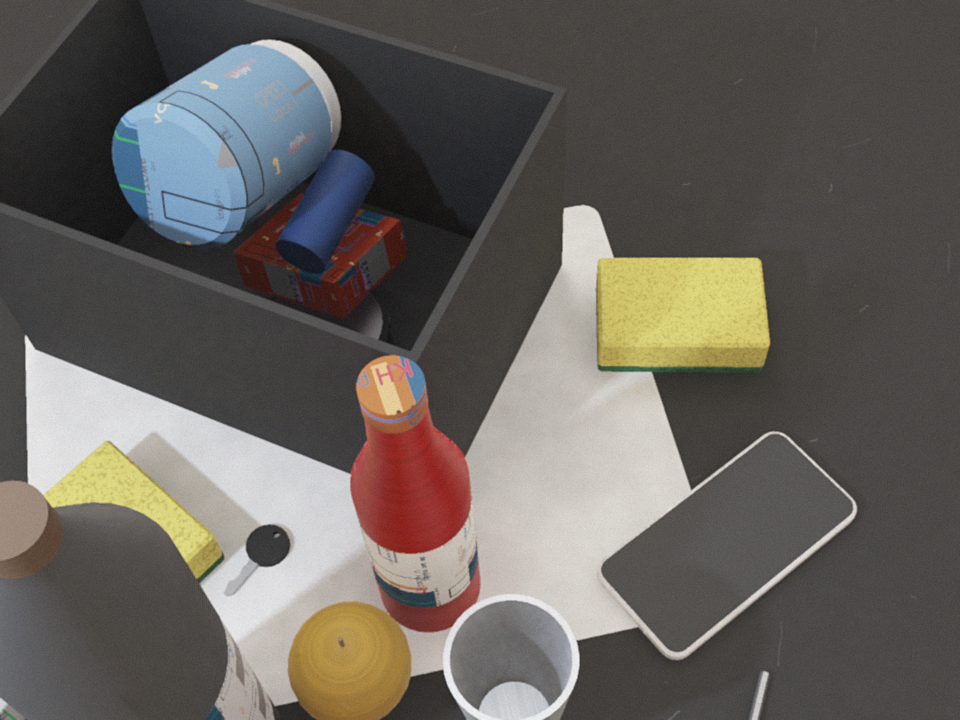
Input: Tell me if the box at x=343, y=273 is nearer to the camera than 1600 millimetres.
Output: yep
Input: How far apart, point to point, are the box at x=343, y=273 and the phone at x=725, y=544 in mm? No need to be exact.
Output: 281 millimetres
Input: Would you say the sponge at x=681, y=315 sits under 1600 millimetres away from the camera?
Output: yep
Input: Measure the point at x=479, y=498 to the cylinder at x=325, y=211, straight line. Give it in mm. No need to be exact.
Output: 198 millimetres
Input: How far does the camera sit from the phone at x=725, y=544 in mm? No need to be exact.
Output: 738 millimetres
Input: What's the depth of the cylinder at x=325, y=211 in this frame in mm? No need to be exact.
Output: 751 millimetres
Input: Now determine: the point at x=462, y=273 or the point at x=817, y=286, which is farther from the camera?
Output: the point at x=817, y=286
